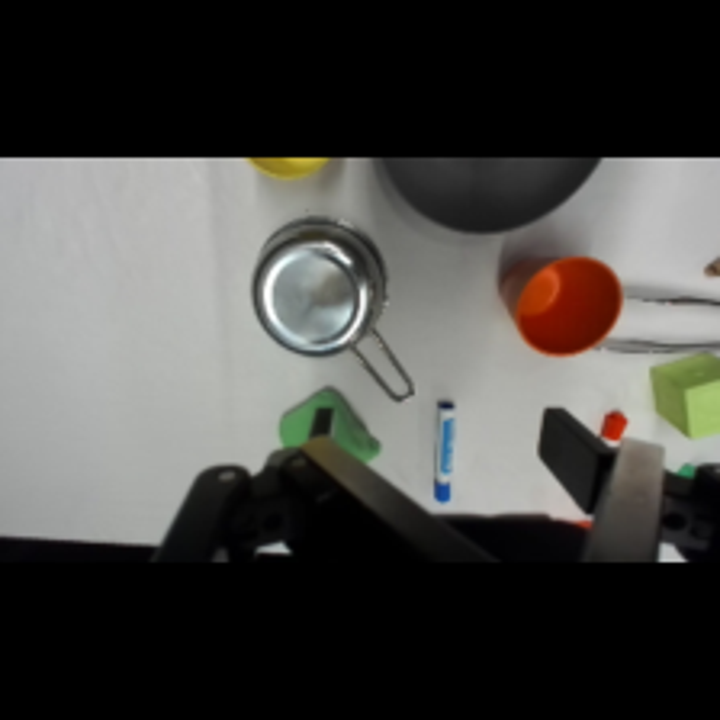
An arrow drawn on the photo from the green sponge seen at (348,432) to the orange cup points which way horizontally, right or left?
Right.
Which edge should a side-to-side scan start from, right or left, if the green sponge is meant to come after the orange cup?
Right.
